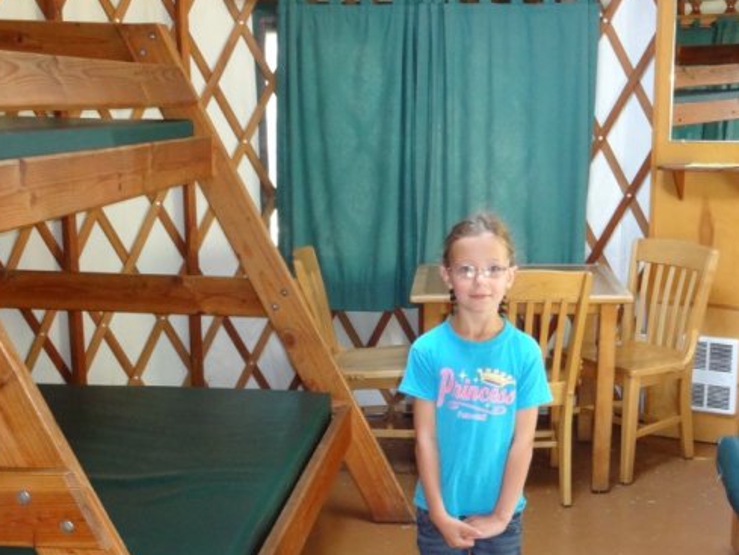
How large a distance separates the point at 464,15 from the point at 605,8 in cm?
51

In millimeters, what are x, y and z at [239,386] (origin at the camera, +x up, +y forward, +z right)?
(-426, 4463, -505)

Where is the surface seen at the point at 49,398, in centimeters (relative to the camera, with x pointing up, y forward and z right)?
(-34, 320, -89)

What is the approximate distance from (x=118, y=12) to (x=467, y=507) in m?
2.78

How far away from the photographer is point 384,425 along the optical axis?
4.25 metres

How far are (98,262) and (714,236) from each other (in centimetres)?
221

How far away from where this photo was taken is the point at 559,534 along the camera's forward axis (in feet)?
10.6

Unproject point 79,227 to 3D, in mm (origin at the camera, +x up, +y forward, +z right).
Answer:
(175, 4157, -1038)

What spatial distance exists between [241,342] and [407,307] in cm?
66

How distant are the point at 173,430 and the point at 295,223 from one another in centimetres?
155

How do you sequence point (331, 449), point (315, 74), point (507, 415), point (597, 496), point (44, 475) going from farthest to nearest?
1. point (315, 74)
2. point (597, 496)
3. point (331, 449)
4. point (507, 415)
5. point (44, 475)

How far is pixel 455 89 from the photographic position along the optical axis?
4180mm

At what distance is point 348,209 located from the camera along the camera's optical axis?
14.0 feet

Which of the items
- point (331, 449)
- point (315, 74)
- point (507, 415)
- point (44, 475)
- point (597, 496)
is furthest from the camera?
point (315, 74)

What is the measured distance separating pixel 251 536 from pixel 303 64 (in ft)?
7.76

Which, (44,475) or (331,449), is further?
(331,449)

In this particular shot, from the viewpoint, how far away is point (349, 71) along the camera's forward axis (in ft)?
13.8

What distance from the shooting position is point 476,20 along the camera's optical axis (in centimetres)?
416

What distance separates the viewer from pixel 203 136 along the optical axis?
9.76ft

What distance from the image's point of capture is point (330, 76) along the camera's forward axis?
421cm

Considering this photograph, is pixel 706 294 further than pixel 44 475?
Yes

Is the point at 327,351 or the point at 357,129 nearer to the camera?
the point at 327,351

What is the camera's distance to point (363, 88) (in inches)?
166
